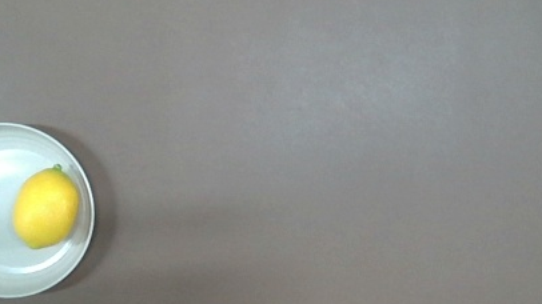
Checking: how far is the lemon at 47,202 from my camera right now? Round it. about 54 cm
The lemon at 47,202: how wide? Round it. about 7 cm
